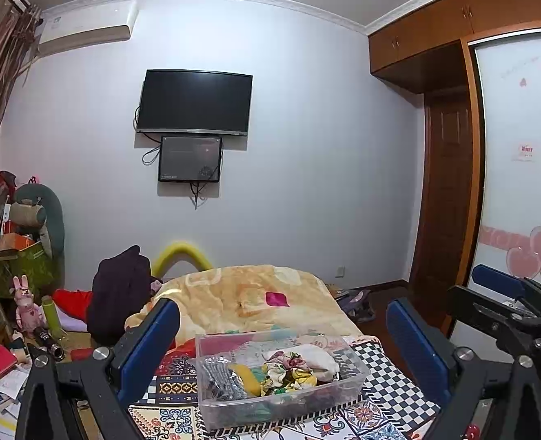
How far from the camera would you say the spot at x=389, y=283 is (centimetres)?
230.5 centimetres
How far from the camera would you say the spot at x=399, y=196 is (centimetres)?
216.4 centimetres
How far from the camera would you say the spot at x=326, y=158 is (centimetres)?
185.7 centimetres
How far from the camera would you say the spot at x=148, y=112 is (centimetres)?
135.5 centimetres
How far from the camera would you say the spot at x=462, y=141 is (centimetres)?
164.3 centimetres
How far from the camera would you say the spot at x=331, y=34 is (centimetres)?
169.6 centimetres
